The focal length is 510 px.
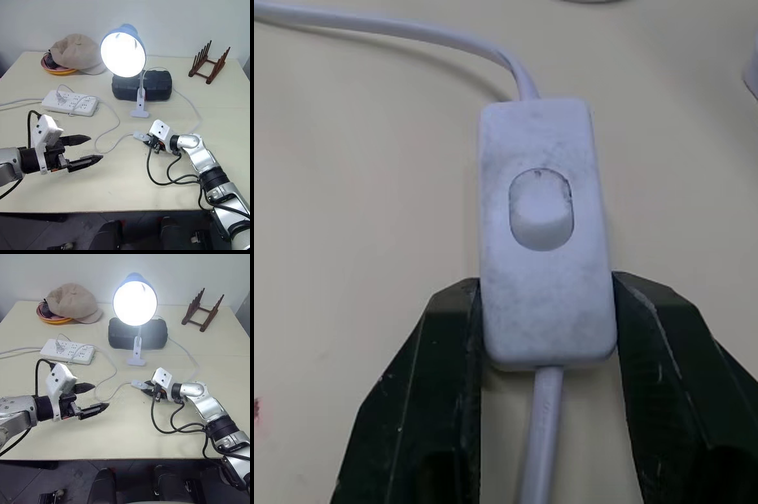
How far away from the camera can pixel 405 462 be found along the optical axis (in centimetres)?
6.1

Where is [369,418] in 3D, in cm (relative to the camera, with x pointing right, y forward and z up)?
(-1.8, 6.7, -2.2)

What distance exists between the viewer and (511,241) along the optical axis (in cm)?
9.2

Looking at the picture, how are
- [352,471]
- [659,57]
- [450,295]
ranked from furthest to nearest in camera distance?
[659,57], [450,295], [352,471]

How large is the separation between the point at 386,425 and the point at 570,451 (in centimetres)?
4.3

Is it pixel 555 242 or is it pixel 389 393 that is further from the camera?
pixel 555 242

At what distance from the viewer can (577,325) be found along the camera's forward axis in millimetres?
87

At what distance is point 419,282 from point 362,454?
2.00 inches

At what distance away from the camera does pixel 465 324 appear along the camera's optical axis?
2.99 inches

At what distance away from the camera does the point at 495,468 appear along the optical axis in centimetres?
9.1

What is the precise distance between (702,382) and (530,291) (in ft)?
0.11

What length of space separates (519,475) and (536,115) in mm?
67

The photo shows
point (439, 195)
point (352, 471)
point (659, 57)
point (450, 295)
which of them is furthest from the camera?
point (659, 57)

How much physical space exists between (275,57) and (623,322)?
114 mm

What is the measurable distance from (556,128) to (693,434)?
0.06 meters

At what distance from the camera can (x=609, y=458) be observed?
3.75 inches

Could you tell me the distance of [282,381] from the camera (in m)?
0.10

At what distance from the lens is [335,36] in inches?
5.49

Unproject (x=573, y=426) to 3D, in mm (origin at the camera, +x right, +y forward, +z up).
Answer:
(13, 97, -33)

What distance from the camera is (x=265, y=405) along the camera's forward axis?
0.10 metres

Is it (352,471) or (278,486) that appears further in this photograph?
(278,486)

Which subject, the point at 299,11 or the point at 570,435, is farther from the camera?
the point at 299,11

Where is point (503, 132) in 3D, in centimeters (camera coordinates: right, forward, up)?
(-0.1, 9.9, 2.3)
